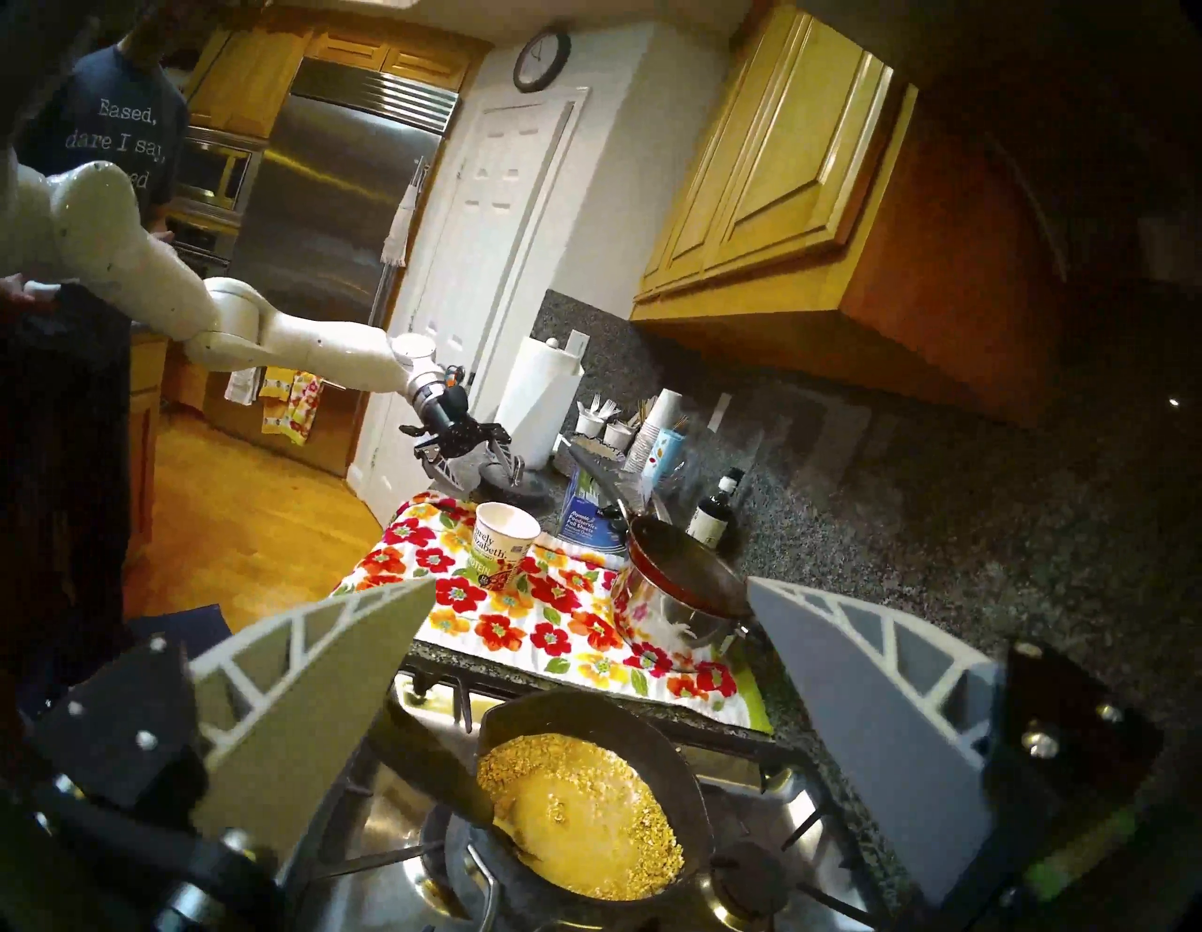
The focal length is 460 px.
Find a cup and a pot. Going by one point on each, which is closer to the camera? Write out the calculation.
Cup: pixel (507, 532), depth ≈ 63.8 cm
Pot: pixel (678, 600), depth ≈ 55.8 cm
Depths: 55.8 < 63.8
Answer: pot
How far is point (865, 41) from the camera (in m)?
0.290
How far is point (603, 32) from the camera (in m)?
1.505
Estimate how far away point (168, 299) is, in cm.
44.2
